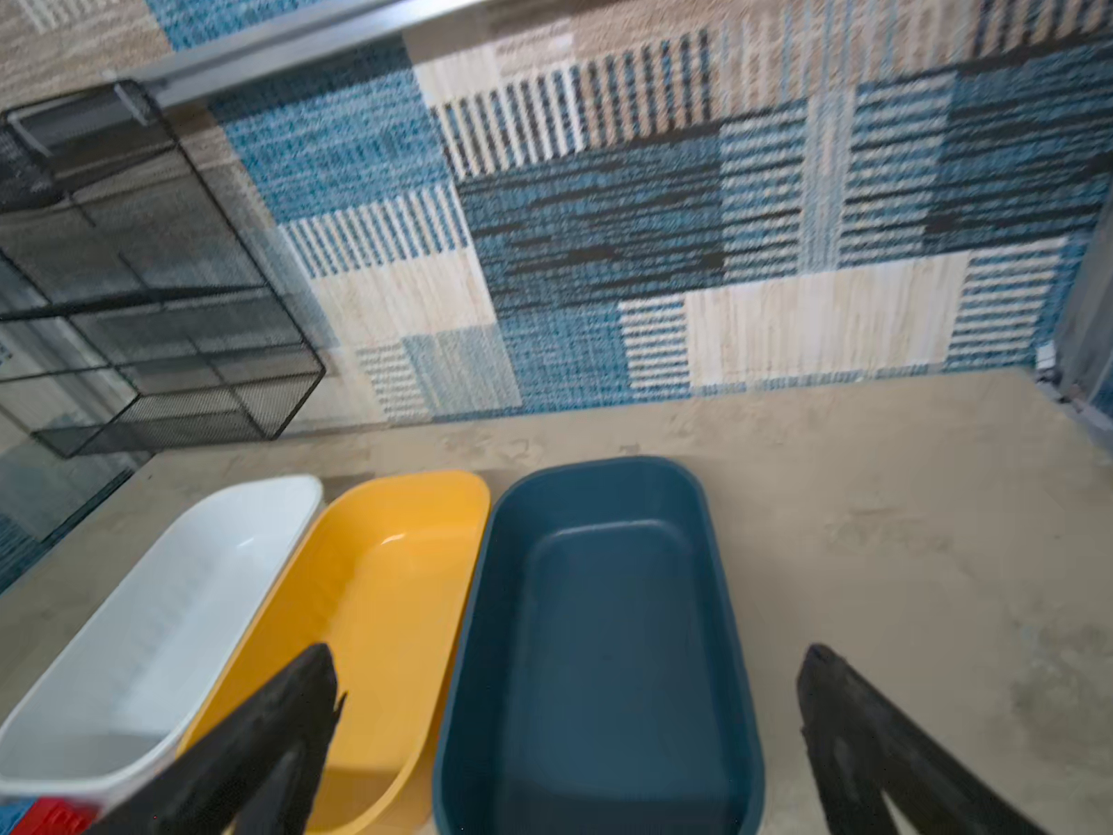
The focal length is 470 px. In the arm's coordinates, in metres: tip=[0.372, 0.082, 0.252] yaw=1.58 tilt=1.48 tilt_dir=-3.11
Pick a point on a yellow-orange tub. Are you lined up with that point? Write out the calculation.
Yellow-orange tub: at (369, 593)
Spot straight below the gripper: below the picture
Offset right in the picture ~ -0.233 m
Offset up in the picture ~ 0.221 m
Picture right, in the arm's axes = (cos(yaw), sin(yaw)) = (cos(1.58), sin(1.58)) = (-0.009, 1.000)
Picture up, in the arm's axes = (-sin(yaw), cos(yaw)) = (-1.000, -0.009)
Move = offset right * picture right + offset up * picture up = -0.233 * (-0.009, 1.000) + 0.221 * (-1.000, -0.009) = (-0.219, -0.235) m
Target = tip + move = (0.372, 0.082) + (-0.219, -0.235) = (0.153, -0.153) m
Distance to move = sqrt((-0.219)**2 + (-0.235)**2) = 0.321 m
Lined up (within 0.02 m)? 0.321 >= 0.02, so no
